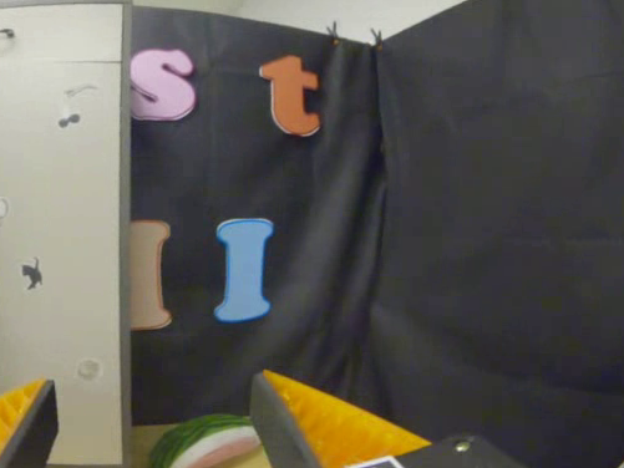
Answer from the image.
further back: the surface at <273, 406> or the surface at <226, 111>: The surface at <226, 111>
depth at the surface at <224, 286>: 103.3 centimeters
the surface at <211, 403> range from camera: 103.1 centimeters
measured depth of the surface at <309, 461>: 9.5 centimeters
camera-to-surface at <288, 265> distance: 113.7 centimeters
